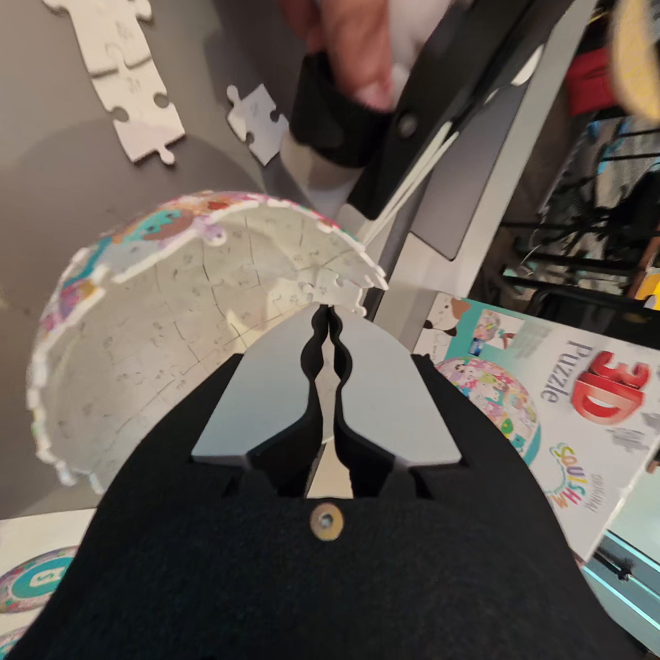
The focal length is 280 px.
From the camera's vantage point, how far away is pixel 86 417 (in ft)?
0.299

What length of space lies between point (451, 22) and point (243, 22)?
11.3cm

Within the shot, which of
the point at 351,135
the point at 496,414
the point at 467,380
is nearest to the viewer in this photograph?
the point at 351,135

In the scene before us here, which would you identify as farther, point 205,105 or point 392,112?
point 205,105

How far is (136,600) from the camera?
1.59 inches

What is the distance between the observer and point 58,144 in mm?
109

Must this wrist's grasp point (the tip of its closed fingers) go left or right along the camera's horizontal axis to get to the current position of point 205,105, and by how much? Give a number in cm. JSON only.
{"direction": "left", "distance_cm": 5.9}

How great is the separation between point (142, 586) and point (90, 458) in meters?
0.071

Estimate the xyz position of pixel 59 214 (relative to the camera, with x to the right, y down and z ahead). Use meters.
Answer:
(-0.113, -0.048, 0.116)

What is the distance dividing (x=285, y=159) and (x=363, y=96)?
46 mm

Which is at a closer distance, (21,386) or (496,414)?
(21,386)

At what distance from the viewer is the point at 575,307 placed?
1.224 m

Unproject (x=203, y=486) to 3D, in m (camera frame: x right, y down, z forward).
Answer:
(-0.026, 0.032, 0.058)

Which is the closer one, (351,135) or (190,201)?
(190,201)

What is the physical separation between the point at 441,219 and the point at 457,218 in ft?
0.091

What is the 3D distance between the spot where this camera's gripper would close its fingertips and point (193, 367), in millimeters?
79

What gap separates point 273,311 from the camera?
15.6 centimetres

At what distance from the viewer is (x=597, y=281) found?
2.464 metres

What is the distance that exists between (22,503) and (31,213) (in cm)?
14.6

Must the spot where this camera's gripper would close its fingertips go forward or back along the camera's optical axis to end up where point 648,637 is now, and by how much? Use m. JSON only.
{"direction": "forward", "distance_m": 4.620}

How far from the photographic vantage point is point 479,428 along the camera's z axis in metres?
0.071

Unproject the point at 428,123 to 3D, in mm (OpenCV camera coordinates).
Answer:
(30, -62, 83)

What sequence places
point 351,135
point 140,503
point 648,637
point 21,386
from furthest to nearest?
point 648,637
point 21,386
point 351,135
point 140,503

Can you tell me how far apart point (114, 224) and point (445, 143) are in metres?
0.157

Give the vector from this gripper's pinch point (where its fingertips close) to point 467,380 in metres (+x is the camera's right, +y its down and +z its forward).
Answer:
(0.137, 0.060, 0.133)

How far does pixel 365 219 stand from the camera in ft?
0.388

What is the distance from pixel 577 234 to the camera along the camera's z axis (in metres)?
2.282
